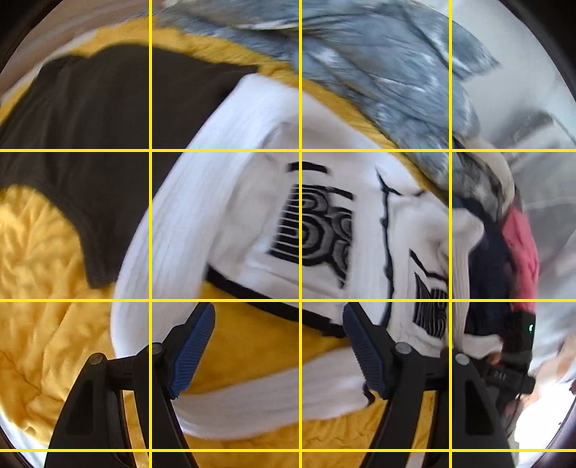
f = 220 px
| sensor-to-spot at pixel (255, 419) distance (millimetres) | 106 |
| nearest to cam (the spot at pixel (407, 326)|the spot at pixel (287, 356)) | spot at pixel (287, 356) |
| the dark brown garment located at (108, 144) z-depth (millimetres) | 137 |
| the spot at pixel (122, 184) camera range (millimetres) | 131 |
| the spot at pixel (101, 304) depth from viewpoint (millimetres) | 101 |
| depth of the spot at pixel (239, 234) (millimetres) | 157 |
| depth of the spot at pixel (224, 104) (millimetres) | 157 |
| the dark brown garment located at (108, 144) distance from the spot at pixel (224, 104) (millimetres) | 111 |
